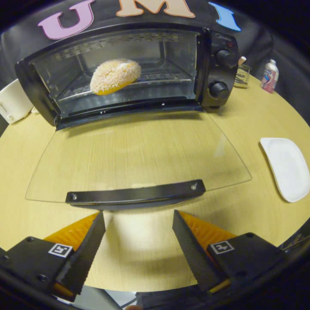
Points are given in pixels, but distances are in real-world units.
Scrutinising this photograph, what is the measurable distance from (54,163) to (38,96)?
0.453ft

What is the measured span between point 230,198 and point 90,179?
0.648ft

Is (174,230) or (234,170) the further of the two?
(234,170)

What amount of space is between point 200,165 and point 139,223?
120 millimetres

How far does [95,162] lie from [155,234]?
144 mm

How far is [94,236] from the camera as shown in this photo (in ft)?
0.311

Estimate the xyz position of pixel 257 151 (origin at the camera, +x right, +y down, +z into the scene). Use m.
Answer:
(0.190, -0.010, 0.209)

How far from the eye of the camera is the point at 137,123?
9.72 inches

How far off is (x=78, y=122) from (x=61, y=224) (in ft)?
0.626

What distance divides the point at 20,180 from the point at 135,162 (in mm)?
237

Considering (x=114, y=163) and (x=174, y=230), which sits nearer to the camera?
(x=174, y=230)

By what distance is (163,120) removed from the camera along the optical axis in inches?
9.85

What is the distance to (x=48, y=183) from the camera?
17.6 centimetres

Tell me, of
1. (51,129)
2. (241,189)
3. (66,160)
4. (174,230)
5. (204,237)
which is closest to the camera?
(204,237)

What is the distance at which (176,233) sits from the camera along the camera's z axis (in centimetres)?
12.4

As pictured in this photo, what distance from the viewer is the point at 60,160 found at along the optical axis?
0.203 metres

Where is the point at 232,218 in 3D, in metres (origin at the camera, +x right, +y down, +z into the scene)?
(0.104, 0.091, 0.147)

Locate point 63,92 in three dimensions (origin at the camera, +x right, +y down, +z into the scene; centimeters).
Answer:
(-16.4, -13.5, 19.4)

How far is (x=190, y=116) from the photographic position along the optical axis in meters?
0.258

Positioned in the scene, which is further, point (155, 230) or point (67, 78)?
point (67, 78)

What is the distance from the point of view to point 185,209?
0.519ft

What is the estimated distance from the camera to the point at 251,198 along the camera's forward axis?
160mm

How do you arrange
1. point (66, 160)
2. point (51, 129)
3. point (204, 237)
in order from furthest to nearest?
point (51, 129) → point (66, 160) → point (204, 237)
